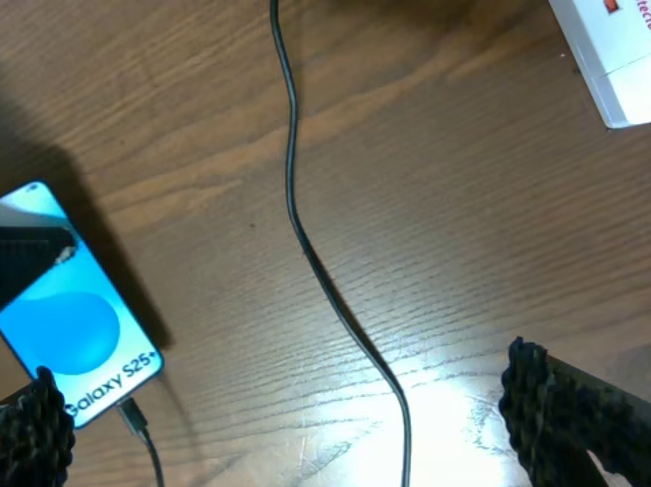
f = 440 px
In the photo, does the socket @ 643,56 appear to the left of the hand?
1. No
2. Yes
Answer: 1. No
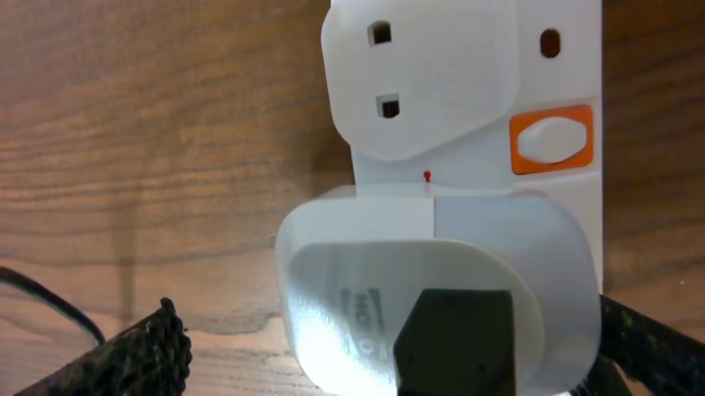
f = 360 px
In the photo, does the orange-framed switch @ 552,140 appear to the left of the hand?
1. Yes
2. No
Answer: 2. No
